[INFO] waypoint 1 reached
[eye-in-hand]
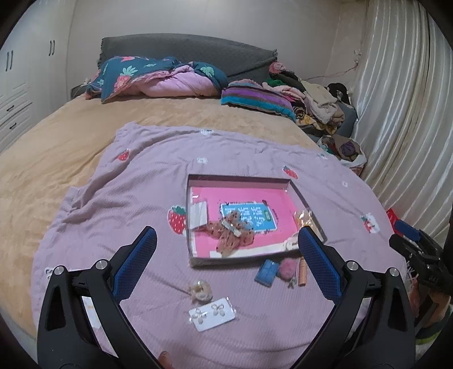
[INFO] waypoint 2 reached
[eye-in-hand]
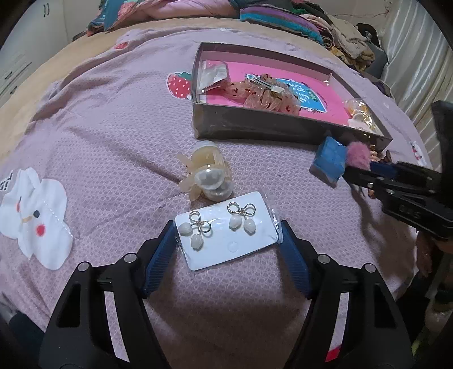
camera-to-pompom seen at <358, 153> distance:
0.15 metres
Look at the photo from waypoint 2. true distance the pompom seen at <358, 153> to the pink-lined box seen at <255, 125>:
0.12 metres
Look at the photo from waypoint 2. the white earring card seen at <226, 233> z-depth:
0.11 metres
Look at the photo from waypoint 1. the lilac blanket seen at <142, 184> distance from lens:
0.40 metres
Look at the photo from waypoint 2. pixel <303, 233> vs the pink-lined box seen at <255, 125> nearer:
Pixel <303, 233>
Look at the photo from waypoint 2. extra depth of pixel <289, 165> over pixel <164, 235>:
0.06 metres
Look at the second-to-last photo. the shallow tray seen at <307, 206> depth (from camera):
0.43 metres
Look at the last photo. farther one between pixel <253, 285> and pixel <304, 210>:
Pixel <304, 210>
